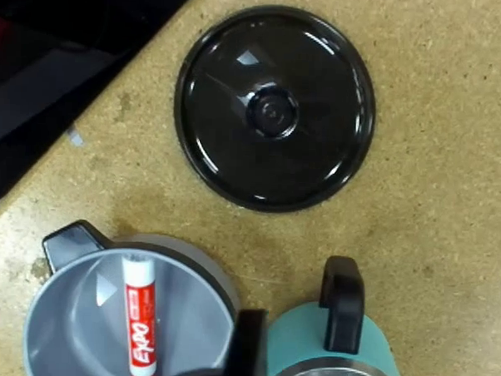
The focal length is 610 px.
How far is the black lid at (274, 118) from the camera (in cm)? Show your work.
Physical span ~ 12.2 cm
Endpoints: (274, 6), (274, 210)
Span in pixels = 210 - 6 = 204 px
Distance = focal length * physical span / span in pixels = 610 * 12.2 / 204 = 36.5 cm
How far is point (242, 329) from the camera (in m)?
0.143
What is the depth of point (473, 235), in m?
0.405
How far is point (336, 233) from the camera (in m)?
0.402
